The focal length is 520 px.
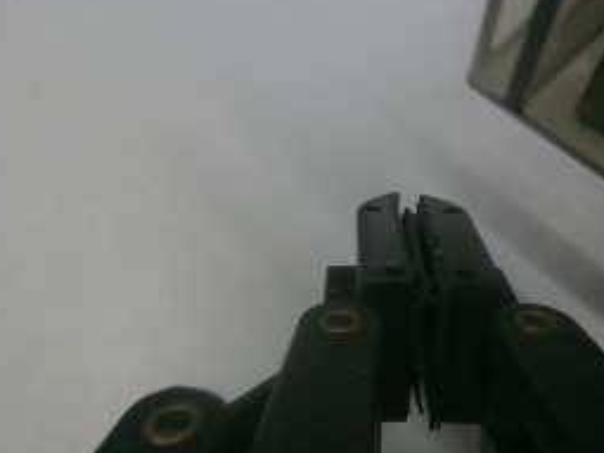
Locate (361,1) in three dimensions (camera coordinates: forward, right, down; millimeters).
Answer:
(176, 21, -78)

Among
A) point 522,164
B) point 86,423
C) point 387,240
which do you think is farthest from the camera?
point 522,164

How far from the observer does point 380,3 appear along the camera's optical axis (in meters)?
0.175

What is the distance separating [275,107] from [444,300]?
0.096 metres

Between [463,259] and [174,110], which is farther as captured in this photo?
[174,110]

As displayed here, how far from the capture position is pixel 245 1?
0.179 m

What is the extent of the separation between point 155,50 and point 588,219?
0.140 m

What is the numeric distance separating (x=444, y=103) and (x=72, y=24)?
0.125 metres

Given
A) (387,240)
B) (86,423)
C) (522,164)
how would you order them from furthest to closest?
1. (522,164)
2. (86,423)
3. (387,240)

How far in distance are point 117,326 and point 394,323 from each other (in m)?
0.074

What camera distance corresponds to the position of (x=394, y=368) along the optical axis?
0.260 ft

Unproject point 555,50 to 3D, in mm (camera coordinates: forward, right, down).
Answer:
(53, 27, -19)

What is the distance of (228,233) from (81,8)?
10.6 cm

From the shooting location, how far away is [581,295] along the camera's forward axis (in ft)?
0.389

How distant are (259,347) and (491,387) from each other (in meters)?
0.059

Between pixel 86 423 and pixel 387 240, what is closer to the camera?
pixel 387 240

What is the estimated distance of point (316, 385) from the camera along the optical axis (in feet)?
0.195

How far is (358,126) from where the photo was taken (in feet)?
0.487

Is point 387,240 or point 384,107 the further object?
point 384,107

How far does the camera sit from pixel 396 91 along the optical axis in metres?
0.154

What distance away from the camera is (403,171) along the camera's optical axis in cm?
14.0

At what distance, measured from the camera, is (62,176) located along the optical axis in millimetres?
147

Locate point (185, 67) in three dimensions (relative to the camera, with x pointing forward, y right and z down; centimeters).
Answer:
(16.4, -3.6, -5.0)
